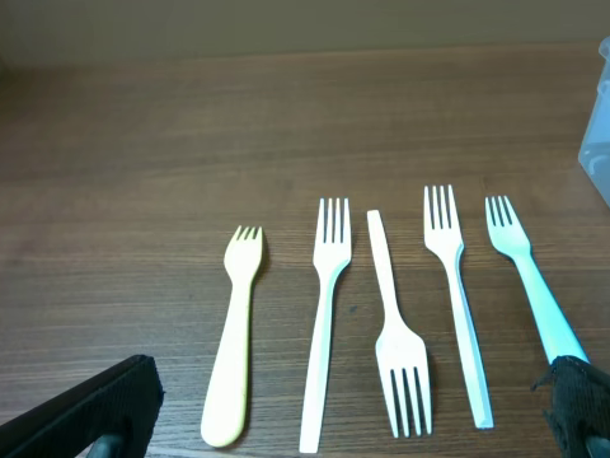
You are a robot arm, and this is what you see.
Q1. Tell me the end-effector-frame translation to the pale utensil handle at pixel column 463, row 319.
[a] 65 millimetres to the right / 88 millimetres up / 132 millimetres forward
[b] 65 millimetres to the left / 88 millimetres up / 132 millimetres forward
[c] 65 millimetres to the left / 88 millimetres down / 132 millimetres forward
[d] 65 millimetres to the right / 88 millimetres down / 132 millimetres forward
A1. [d]

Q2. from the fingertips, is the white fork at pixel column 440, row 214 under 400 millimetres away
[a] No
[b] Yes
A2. [b]

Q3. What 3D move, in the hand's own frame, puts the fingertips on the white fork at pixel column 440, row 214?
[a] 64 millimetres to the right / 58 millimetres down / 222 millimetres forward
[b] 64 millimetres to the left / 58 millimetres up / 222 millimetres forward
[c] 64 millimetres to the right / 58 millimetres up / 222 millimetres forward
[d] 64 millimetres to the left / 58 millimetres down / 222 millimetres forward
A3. [a]

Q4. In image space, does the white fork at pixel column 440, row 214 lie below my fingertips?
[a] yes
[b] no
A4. [b]

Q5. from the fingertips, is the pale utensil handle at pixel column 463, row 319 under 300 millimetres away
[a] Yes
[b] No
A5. [a]

